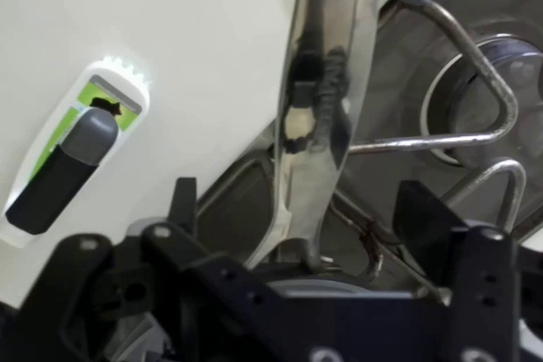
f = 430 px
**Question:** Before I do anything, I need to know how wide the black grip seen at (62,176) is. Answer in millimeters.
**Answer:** ~20 mm

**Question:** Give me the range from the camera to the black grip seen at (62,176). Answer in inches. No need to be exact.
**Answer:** ~8 in

